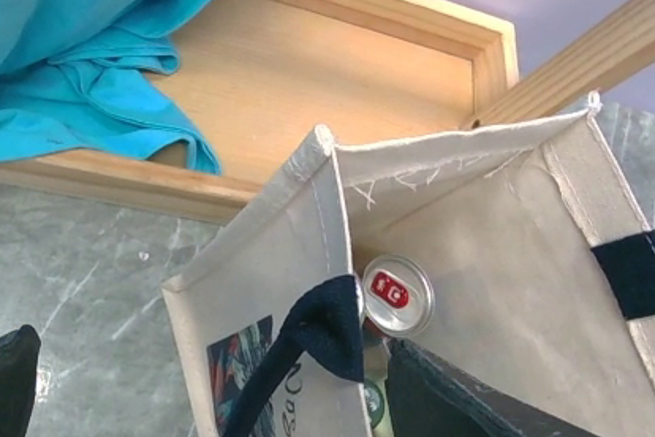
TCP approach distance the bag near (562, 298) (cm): 11.3
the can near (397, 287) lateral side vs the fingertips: right
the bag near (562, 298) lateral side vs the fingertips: right
